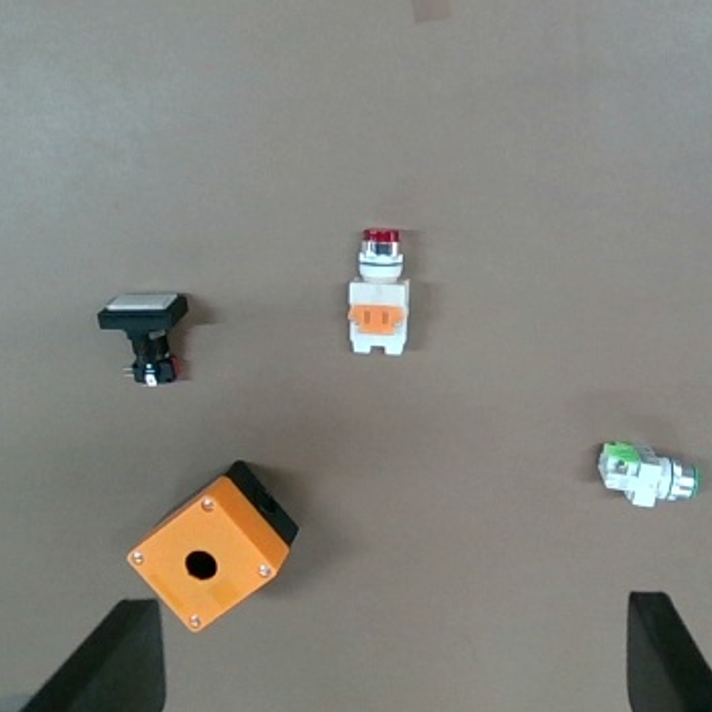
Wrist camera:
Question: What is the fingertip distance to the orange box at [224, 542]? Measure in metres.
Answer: 0.390 m

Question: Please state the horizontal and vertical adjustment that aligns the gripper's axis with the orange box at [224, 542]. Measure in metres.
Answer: left by 0.139 m / down by 0.118 m

